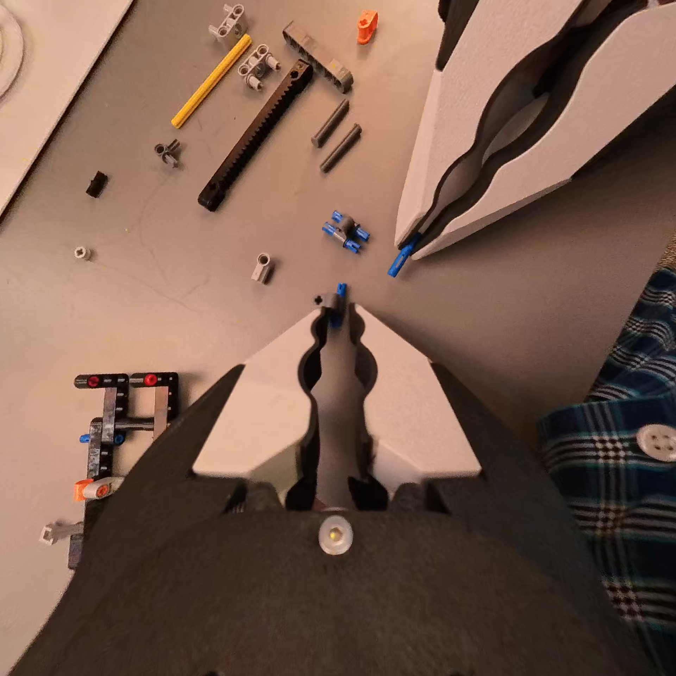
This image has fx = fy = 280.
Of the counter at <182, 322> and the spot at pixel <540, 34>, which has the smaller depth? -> spot at pixel <540, 34>
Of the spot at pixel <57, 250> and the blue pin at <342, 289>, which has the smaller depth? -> blue pin at <342, 289>
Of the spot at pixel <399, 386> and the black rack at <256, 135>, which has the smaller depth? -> spot at pixel <399, 386>
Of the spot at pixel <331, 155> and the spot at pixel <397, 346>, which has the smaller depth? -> spot at pixel <397, 346>
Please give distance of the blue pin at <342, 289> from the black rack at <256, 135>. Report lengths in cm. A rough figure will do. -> 10
